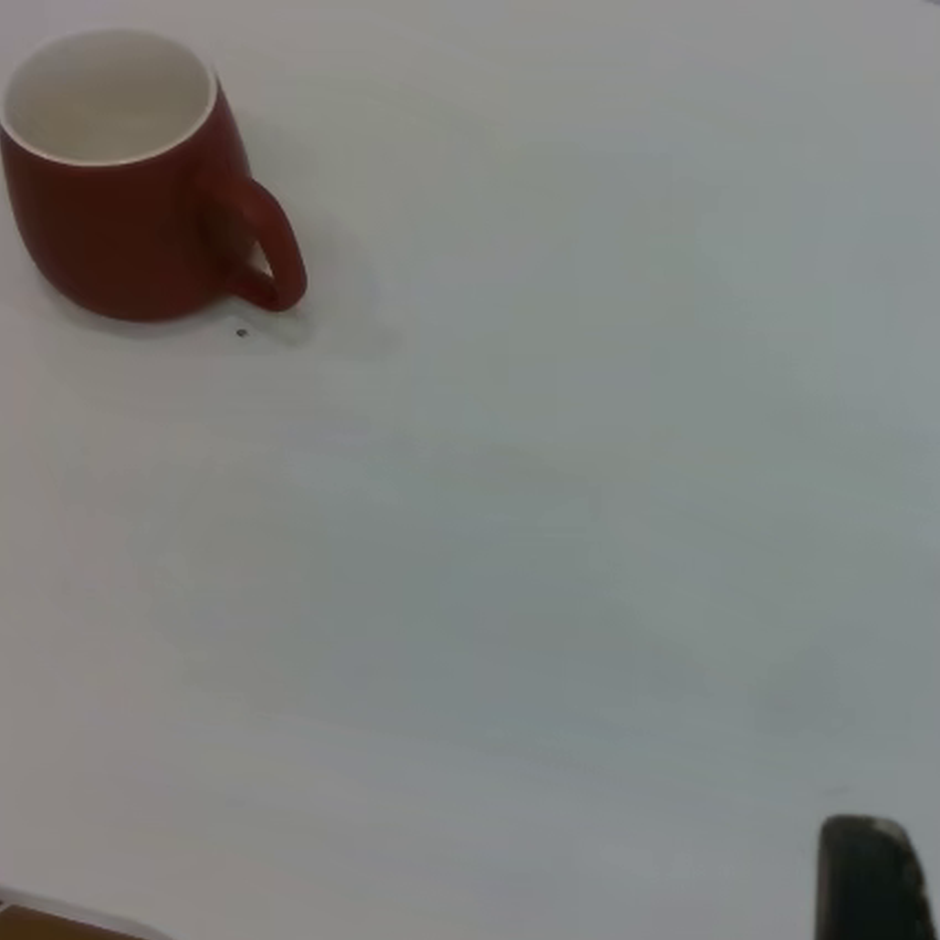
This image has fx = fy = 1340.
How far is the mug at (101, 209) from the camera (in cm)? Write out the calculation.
True span ≈ 9.5 cm
Opposite edges: (25, 247), (241, 140)
Span in pixels = √((241 − 25)² + (247 − 140)²) = 241 px
Distance from the camera = focal length × true span ÷ span in pixels = 1340 × 9.5 ÷ 241 = 52.8 cm
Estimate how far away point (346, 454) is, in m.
0.545
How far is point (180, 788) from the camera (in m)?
0.469
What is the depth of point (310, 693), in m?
0.491
